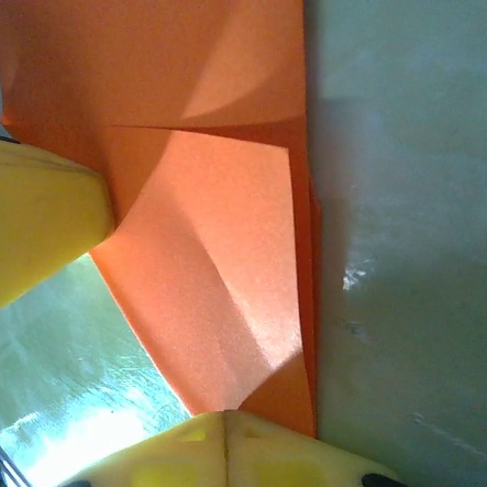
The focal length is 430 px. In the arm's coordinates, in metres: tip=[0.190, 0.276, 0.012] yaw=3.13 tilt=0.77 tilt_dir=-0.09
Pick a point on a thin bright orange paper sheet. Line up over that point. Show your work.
Thin bright orange paper sheet: pixel (175, 98)
Spot straight below the gripper: (232, 427)
Offset right in the image ~ -0.011 m
Offset up in the image ~ 0.068 m
Image right, in the arm's axes = (cos(yaw), sin(yaw)) = (cos(3.13), sin(3.13)) = (-1.000, 0.012)
Image up, in the arm's axes = (-sin(yaw), cos(yaw)) = (-0.012, -1.000)
Move = offset right * image right + offset up * image up = -0.011 * (-1.000, 0.012) + 0.068 * (-0.012, -1.000) = (0.010, -0.068) m
Target = tip + move = (0.190, 0.276) + (0.010, -0.068) = (0.200, 0.208) m
Length of the move = sqrt(0.010**2 + (-0.068)**2) = 0.069 m
Lined up before the move (within 0.02 m)? 0.069 >= 0.02, so no
